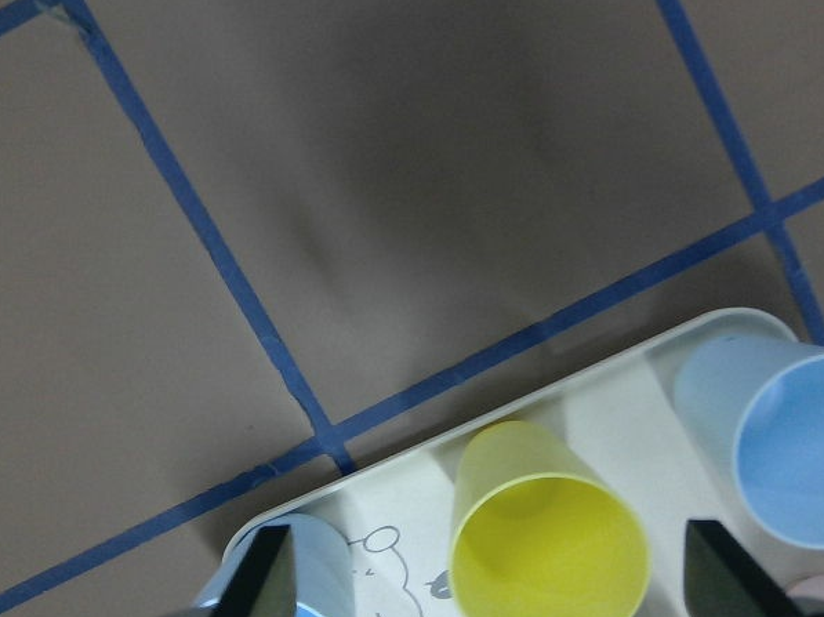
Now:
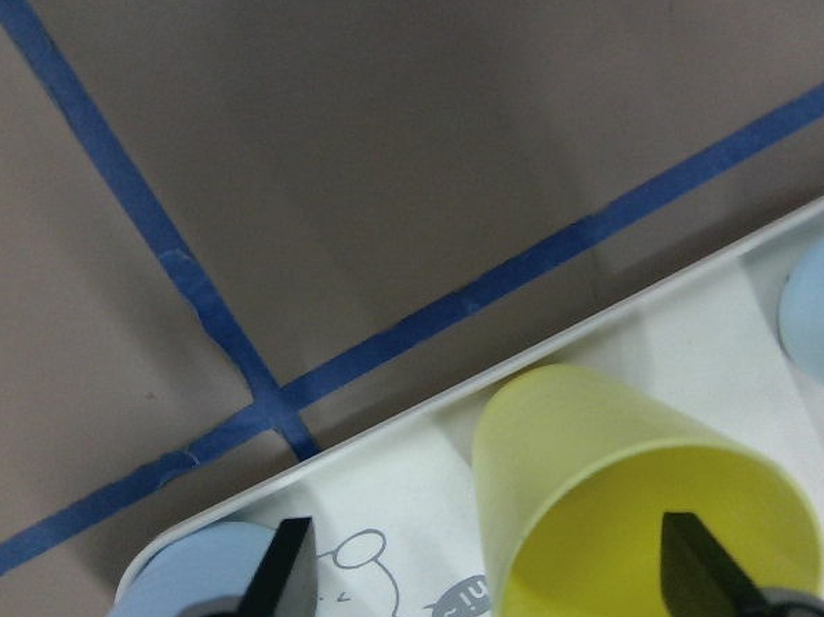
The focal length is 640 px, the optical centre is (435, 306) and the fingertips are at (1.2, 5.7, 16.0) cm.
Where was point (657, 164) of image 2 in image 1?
[585, 290]
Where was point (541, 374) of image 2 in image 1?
[503, 427]
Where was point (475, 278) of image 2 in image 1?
[461, 360]
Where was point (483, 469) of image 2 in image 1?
[455, 488]
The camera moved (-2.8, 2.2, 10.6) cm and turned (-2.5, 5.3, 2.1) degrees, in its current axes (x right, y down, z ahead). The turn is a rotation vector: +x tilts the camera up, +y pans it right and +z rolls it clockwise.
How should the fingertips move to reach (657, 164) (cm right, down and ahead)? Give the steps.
In image 1: (585, 290)
Lens distortion: small
With the camera's turn undone = (585, 290) rotated by (2.5, -5.3, -2.1) degrees = (523, 258)
Shift in x = 523 - 657 = -134 px
Pixels from centre = 523 - 435 = 88 px
Depth = (focal length * move right - pixels from centre * move ahead) / shift = (640 * (-2.8) - 88 * 10.6) / (-134) = (-1792 - 932.8) / (-134) = -2724.8 / (-134) = 20.3 cm
Right of the camera = (x - centre x) * depth / focal length = (657 - 435) * 20.3 / 640 = 7.0 cm
Down from the camera = (y - centre y) * depth / focal length = (164 - 306) * 20.3 / 640 = -4.5 cm
Offset = (right, down, depth) - fingertips = (7.0, -4.5, 20.3) - (1.2, 5.7, 16.0) = (5.8, -10.2, 4.3) cm
Between the fingers? no
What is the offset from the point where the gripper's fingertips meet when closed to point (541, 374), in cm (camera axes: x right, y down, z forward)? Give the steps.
In image 1: (503, 427)
Lens distortion: small
With the camera's turn undone = (503, 427) rotated by (2.5, -5.3, -2.1) degrees = (447, 396)
Shift in x = 447 - 541 = -94 px
Pixels from centre = 447 - 435 = 12 px
Depth = (focal length * move right - pixels from centre * move ahead) / shift = (640 * (-2.8) - 12 * 10.6) / (-94) = (-1792 - 127.2) / (-94) = -1919.2 / (-94) = 20.4 cm
Right of the camera = (x - centre x) * depth / focal length = (541 - 435) * 20.4 / 640 = 3.4 cm
Down from the camera = (y - centre y) * depth / focal length = (374 - 306) * 20.4 / 640 = 2.2 cm
Offset = (right, down, depth) - fingertips = (3.4, 2.2, 20.4) - (1.2, 5.7, 16.0) = (2.2, -3.5, 4.4) cm
Between the fingers? no
